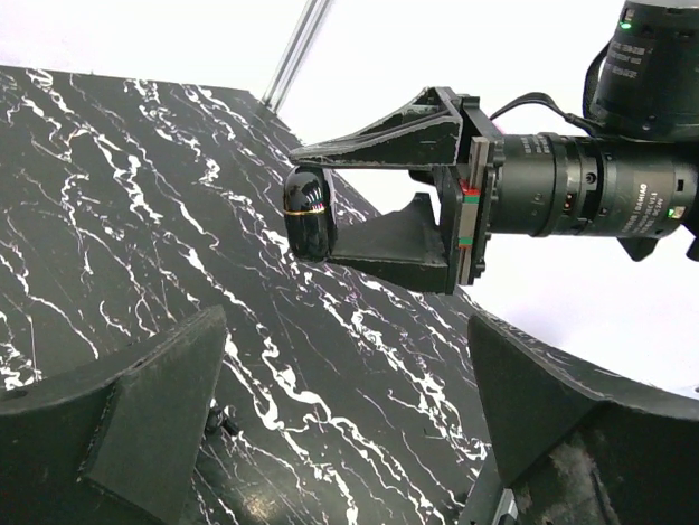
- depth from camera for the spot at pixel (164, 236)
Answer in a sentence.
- The estimated depth of the spot at pixel (164, 236) from the camera is 18 in.
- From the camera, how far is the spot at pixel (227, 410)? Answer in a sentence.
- Seen from the camera, the spot at pixel (227, 410) lies at a depth of 14 in.
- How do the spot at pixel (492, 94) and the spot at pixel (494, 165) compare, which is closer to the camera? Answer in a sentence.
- Looking at the spot at pixel (492, 94) and the spot at pixel (494, 165), what sits nearer the lens is the spot at pixel (494, 165).
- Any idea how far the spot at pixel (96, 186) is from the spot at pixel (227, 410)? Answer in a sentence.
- Measured in 3D, the distance from the spot at pixel (96, 186) to the spot at pixel (227, 410) is 11 in.
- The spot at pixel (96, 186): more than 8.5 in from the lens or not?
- Yes
